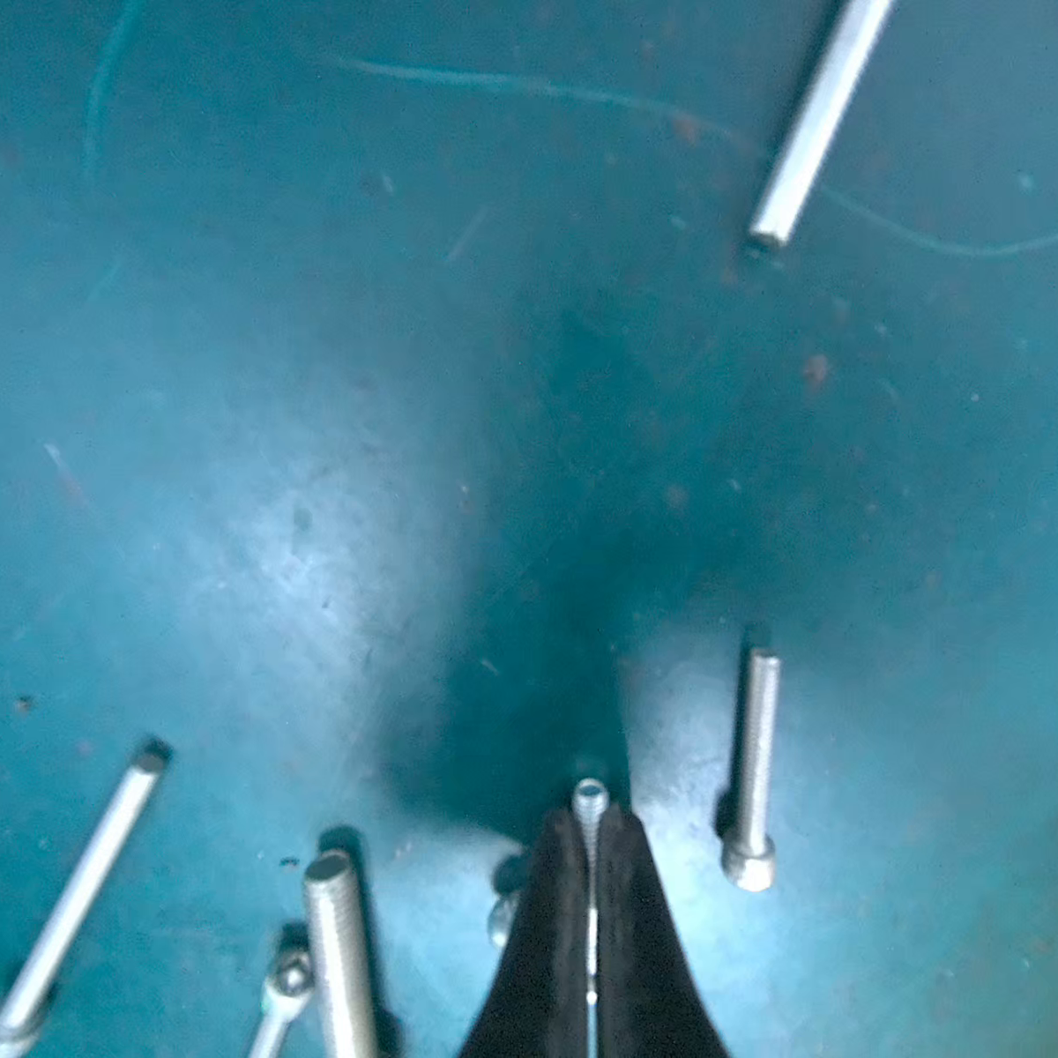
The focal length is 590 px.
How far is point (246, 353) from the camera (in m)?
0.077
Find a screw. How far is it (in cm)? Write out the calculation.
Pixel: (748, 846)
Opposite edges: (748, 890), (754, 649)
Size in the image = √((754 − 748)² + (890 − 649)²) = 241 px
Actual size ≈ 3.8 cm
Depth = focal length × actual size / size in the image = 590 × 3.8 / 241 = 9.3 cm
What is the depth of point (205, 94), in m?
0.070
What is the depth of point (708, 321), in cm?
7.8
